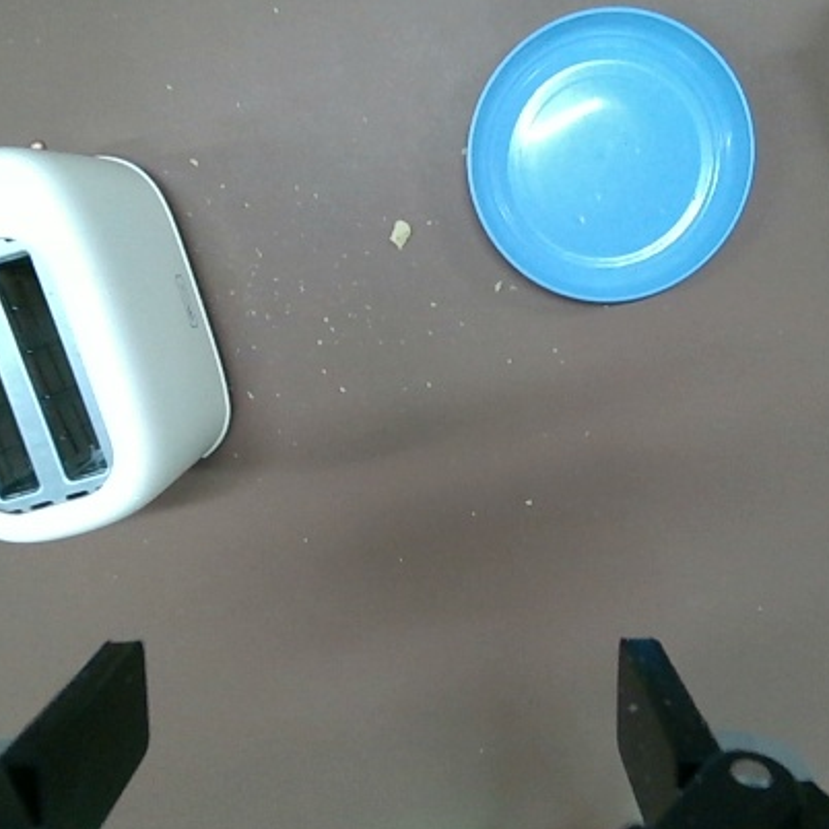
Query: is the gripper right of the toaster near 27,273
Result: yes
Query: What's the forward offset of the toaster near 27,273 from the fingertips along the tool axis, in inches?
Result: 12.0 inches
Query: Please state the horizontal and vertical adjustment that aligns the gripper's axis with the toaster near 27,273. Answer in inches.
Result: left by 8.9 inches and up by 3.2 inches
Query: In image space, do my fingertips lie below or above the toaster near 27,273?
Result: below
